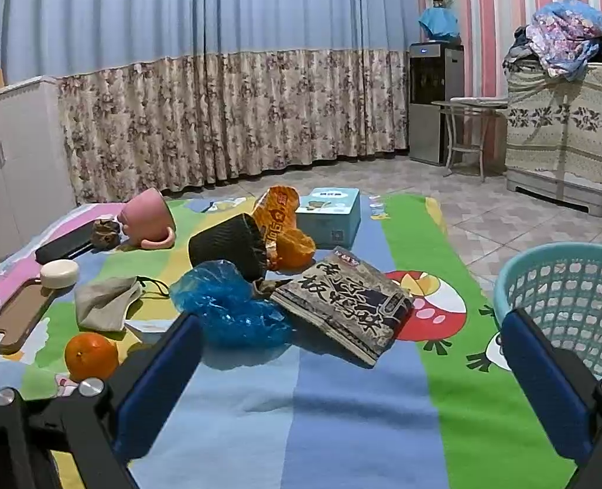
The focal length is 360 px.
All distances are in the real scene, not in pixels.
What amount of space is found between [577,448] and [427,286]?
312mm

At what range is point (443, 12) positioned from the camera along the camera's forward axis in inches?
91.47

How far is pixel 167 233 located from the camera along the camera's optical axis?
516mm

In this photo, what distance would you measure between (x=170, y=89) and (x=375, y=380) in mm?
2417

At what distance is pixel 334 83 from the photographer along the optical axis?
2.673 metres

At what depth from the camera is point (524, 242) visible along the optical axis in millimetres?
1386

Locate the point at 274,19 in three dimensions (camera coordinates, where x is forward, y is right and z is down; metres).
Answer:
(2.277, -0.246, -1.635)

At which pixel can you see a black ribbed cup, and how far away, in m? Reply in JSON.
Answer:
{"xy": [227, 246], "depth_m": 0.371}

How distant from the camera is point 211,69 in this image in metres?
2.227

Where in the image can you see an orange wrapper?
[283, 226]

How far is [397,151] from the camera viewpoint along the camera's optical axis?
3.167 m

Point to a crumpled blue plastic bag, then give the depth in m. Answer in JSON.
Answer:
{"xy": [233, 305], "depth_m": 0.288}

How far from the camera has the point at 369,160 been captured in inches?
118.88

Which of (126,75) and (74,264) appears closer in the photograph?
(74,264)

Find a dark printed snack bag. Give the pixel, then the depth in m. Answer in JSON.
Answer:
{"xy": [344, 308], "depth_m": 0.295}

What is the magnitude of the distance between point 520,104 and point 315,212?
1997mm

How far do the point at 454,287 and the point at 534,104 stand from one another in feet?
6.483

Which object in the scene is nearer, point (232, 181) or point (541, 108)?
point (541, 108)

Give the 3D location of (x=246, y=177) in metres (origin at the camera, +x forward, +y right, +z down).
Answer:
(2.749, -0.426, -0.513)

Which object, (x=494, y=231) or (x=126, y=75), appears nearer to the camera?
(x=494, y=231)

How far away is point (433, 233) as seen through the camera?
1.563ft
